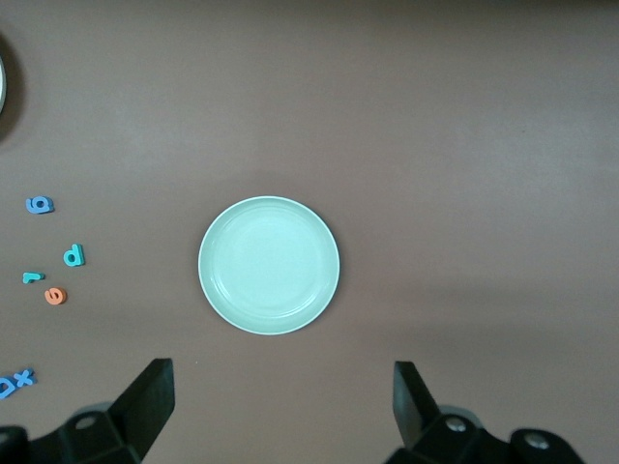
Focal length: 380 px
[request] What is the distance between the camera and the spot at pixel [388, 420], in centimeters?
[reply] The spot at pixel [388, 420] sits about 57.3 centimeters away.
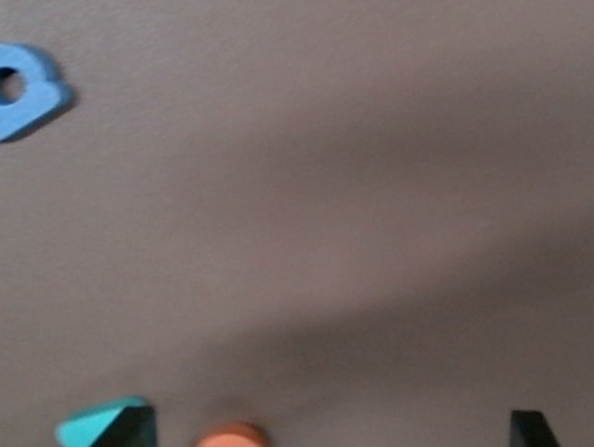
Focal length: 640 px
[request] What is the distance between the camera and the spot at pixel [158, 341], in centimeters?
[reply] The spot at pixel [158, 341] sits about 21.8 centimeters away.
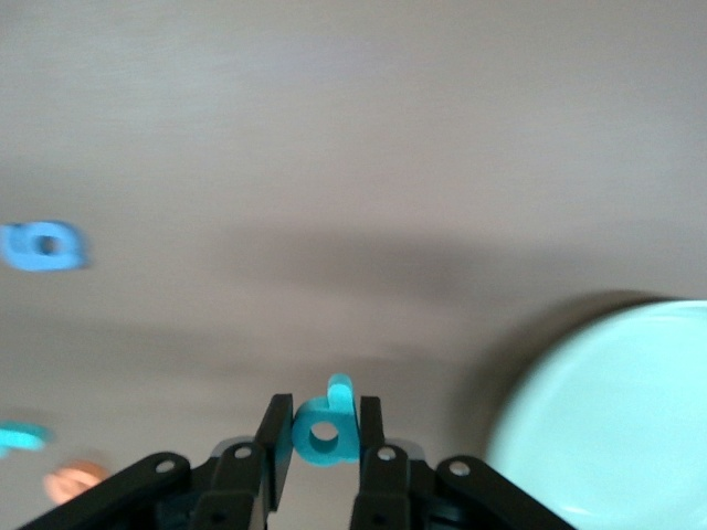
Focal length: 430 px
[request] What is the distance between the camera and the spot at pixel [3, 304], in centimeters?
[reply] The spot at pixel [3, 304] sits about 21.5 centimeters away.
